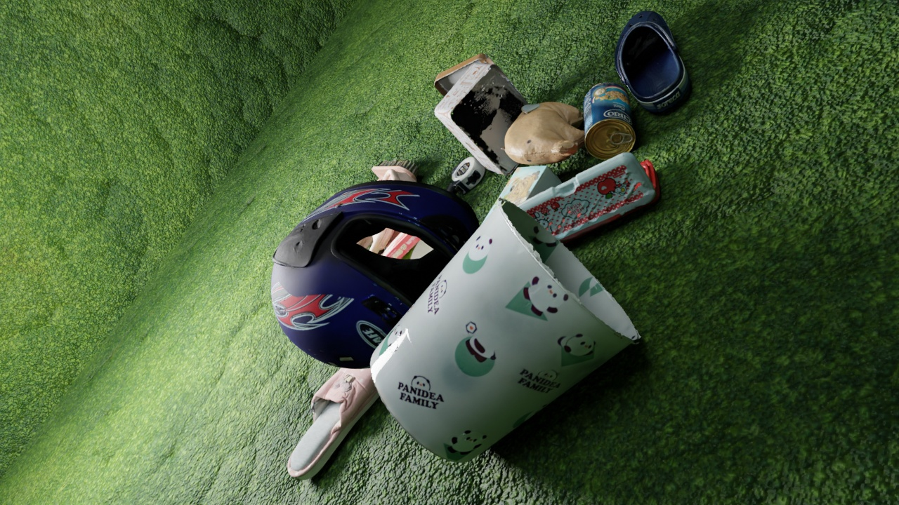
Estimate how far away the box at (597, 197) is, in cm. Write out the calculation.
Edges: (539, 222), (654, 168)
Physical span parallel to the image plane ≈ 18.2 cm
Apparent span = √((654 - 539)² + (222 - 168)²) = 127 px
Focal length ≈ 640 px
Depth = focal length · physical span / apparent span = 640 · 18.2 / 127 = 91.7 cm
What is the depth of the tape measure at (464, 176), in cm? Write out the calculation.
Edges: (477, 160), (448, 190)
Physical span parallel to the image plane ≈ 8.3 cm
Apparent span = √((477 - 448)² + (190 - 160)²) = 42 px
Depth = focal length · physical span / apparent span = 640 · 8.3 / 42 = 126.5 cm
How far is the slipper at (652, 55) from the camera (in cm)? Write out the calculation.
Edges: (630, 19), (674, 108)
Physical span parallel to the image plane ≈ 16.2 cm
Apparent span = √((674 - 630)² + (108 - 19)²) = 99 px
Depth = focal length · physical span / apparent span = 640 · 16.2 / 99 = 104.7 cm
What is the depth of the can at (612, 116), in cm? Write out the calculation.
Edges: (604, 82), (609, 158)
Physical span parallel to the image plane ≈ 12.1 cm
Apparent span = √((609 - 604)² + (158 - 82)²) = 76 px
Depth = focal length · physical span / apparent span = 640 · 12.1 / 76 = 101.9 cm
